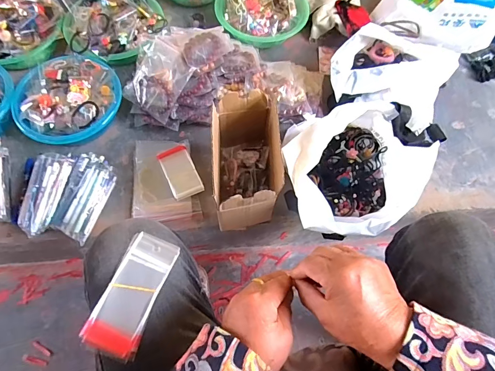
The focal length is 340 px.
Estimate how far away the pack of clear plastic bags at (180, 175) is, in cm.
73.6
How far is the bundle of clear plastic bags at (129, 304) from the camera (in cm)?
37.1
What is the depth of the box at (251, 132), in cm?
65.4
